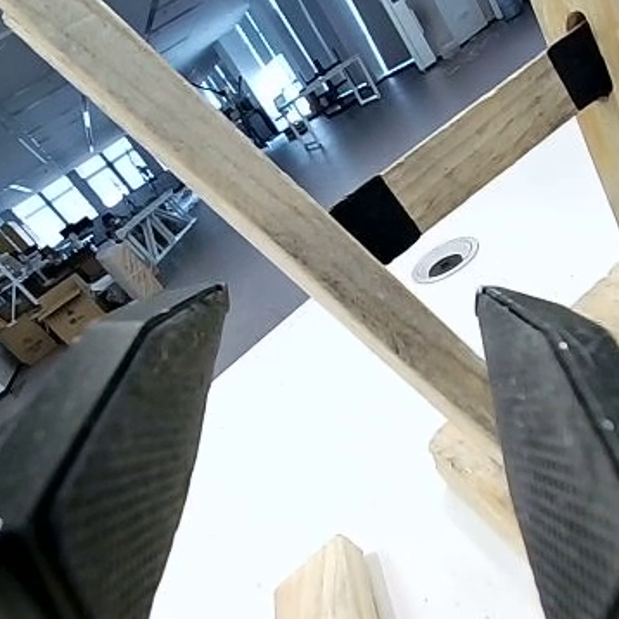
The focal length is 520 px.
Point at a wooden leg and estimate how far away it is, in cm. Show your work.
Location: (325, 614)
Opposite edges: (275, 599), (374, 599)
Size in pixels = 374 - 275 = 99 px
Actual size ≈ 3.9 cm
Distance = focal length · actual size / size in pixels = 520 · 3.9 / 99 = 20.5 cm
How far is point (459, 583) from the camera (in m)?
0.195
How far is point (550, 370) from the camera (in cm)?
7.0
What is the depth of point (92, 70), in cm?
12.7
